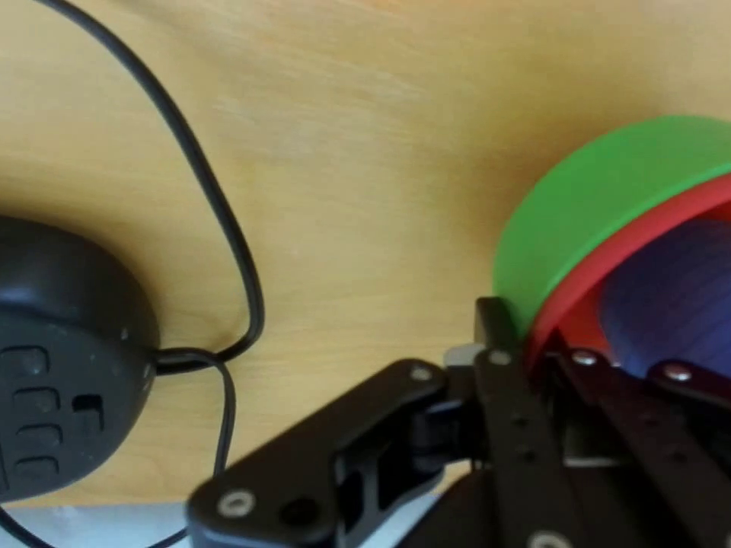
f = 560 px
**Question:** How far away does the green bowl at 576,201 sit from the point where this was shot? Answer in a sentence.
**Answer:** It's about 139 millimeters away.

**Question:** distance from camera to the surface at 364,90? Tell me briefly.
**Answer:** 170 millimeters.

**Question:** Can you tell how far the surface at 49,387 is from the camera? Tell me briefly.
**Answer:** Somewhere near 170 millimeters.

